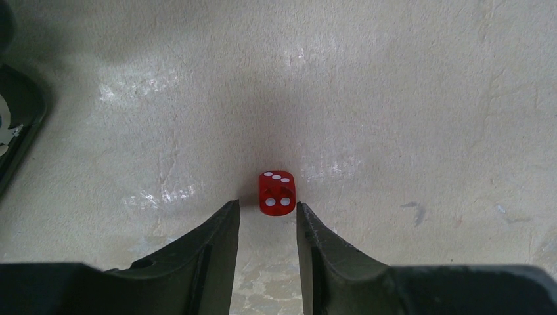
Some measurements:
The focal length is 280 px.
[request] The point at (x=437, y=21) and the point at (x=27, y=46): distance in cm?
[reply] Around 17.8 centimetres
[request] For this photo, is the point at (x=27, y=46) or the point at (x=488, y=151) closer to the camera?
[reply] The point at (x=27, y=46)
[request] Find the real distance, not the image one, between the point at (x=488, y=151) and the point at (x=129, y=73). (in cm)
[reply] Around 19.1 centimetres
[request] How far is the point at (x=60, y=162) to the point at (x=108, y=129) in cm?
[reply] Around 3.0 centimetres
[request] Looking at this photo, what's the depth of the point at (x=531, y=192) in cm?
[reply] Around 17.3 centimetres
